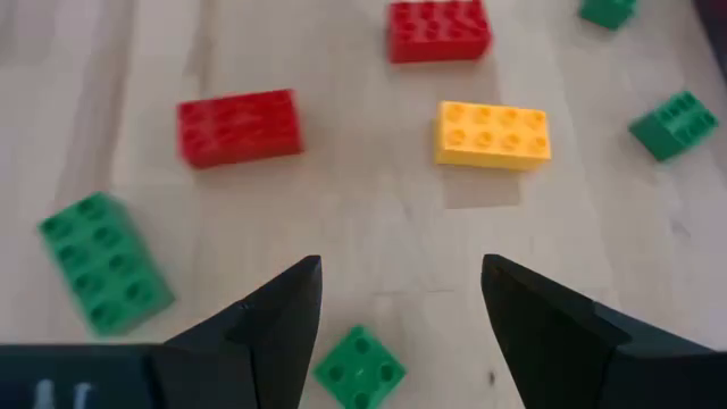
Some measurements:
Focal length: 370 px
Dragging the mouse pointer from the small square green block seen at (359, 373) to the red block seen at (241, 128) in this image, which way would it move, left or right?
Left
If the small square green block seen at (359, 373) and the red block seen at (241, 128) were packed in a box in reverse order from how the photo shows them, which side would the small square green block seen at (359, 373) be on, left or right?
Left
